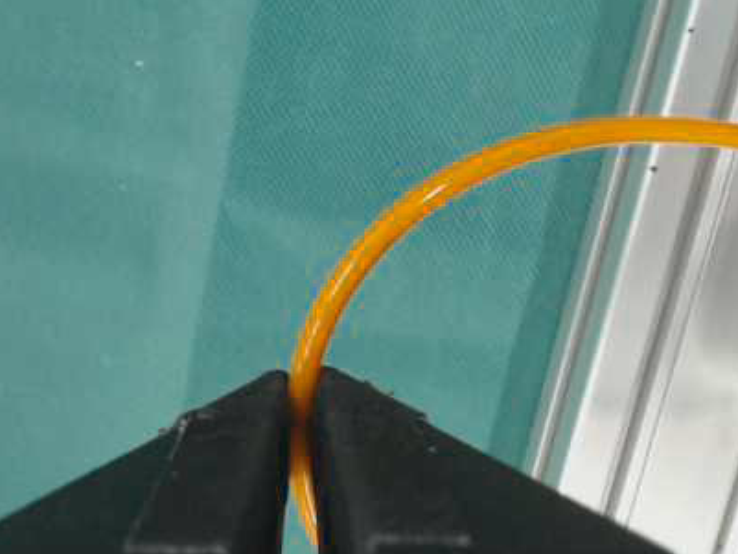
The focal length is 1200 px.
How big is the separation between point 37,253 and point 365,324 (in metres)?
0.081

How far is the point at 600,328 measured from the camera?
0.913 feet

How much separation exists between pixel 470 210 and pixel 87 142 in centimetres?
9.3

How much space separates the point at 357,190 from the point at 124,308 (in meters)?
0.063

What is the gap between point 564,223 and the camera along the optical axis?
11.73 inches

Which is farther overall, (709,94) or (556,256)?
(556,256)

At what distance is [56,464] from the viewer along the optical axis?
0.955 ft

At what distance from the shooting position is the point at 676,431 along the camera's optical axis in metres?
0.283

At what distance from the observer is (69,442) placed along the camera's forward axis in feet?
0.954

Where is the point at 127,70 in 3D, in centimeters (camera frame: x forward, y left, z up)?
(27.6, 5.6, 4.7)

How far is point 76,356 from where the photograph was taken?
287 mm

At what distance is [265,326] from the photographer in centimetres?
29.2

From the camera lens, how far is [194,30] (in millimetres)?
277

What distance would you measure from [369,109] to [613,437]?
9.6 cm

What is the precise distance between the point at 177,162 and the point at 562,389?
10.8 cm

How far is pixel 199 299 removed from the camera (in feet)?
0.946

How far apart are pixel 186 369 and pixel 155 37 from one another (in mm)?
79

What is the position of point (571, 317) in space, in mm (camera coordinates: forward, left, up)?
(295, -49, -10)

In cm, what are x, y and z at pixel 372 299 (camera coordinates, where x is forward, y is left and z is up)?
(29.4, -0.1, -0.5)
